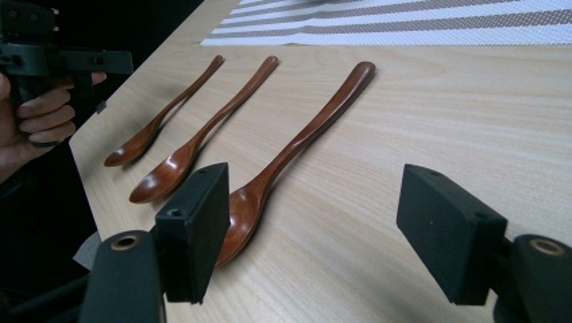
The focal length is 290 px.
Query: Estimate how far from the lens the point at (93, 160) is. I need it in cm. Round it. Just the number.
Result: 41
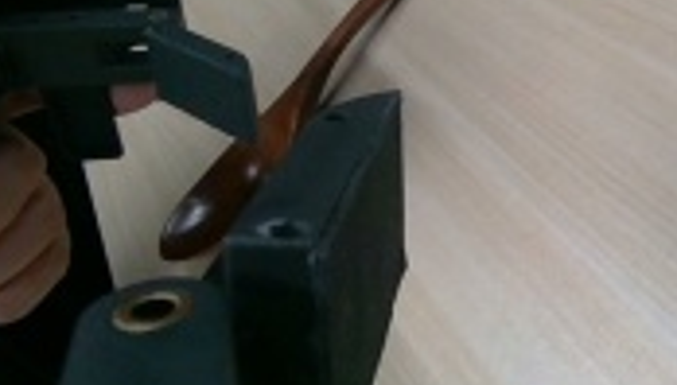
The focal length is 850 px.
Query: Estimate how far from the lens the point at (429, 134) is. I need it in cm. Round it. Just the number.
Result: 25
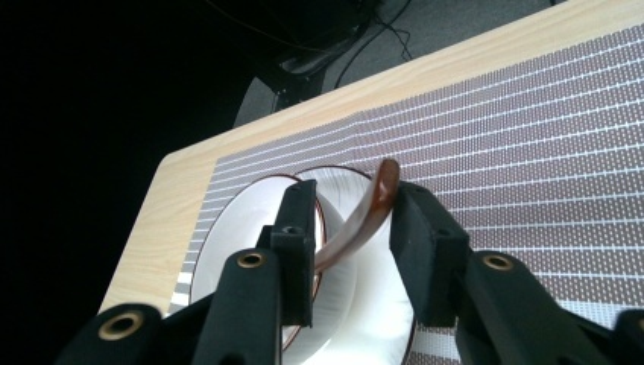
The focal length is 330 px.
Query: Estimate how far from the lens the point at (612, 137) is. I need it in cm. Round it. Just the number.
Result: 17
